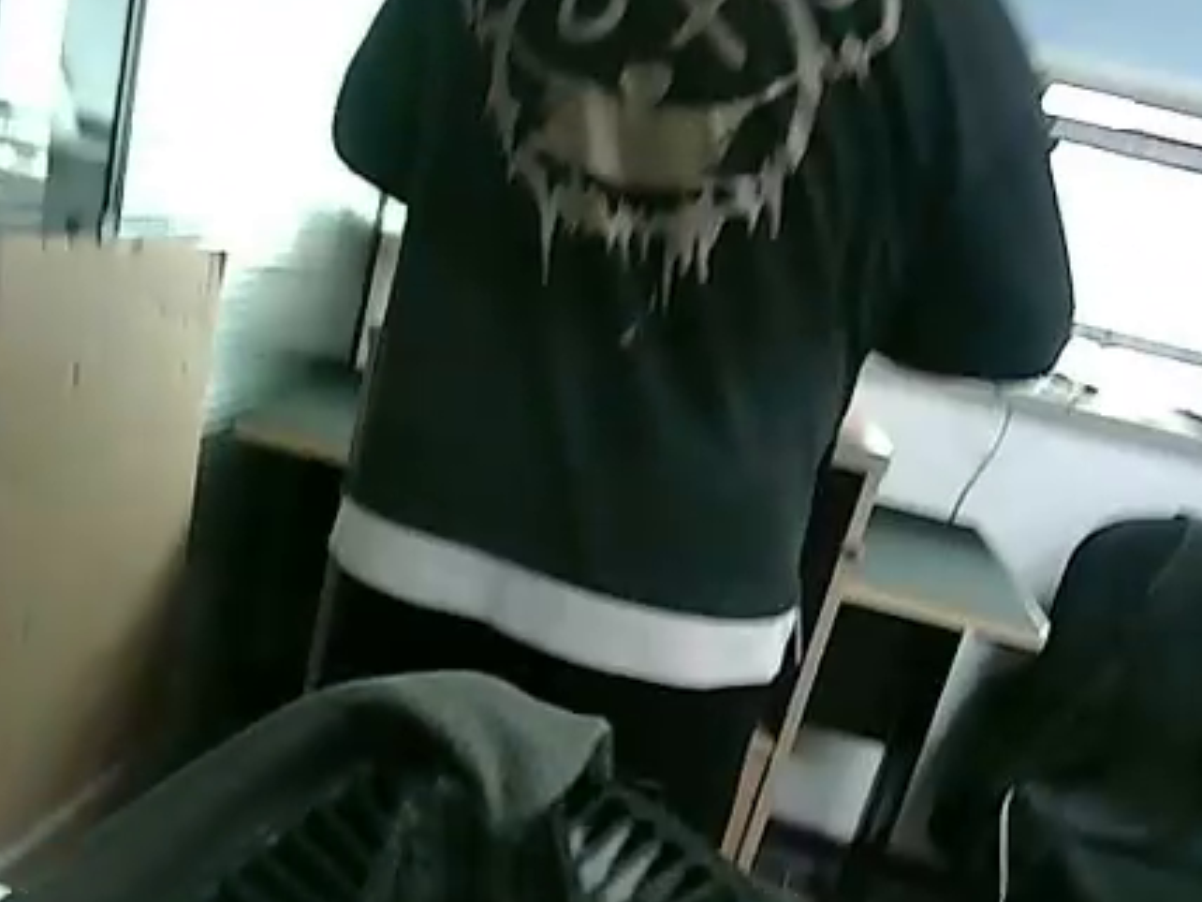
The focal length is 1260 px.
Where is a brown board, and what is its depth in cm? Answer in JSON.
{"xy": [94, 355], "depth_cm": 152.0}
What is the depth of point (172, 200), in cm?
149.5
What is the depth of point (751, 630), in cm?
89.2
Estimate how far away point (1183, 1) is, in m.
1.725
